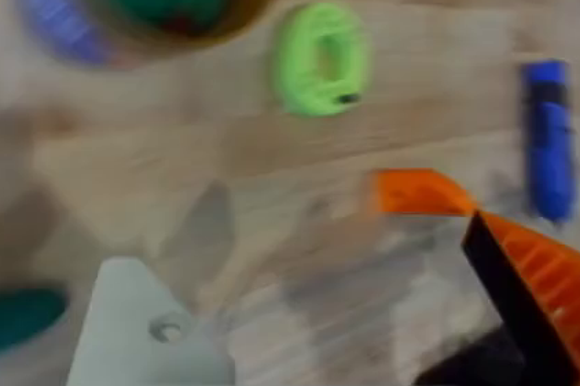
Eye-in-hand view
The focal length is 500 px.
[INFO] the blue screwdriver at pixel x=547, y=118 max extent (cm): 19.7
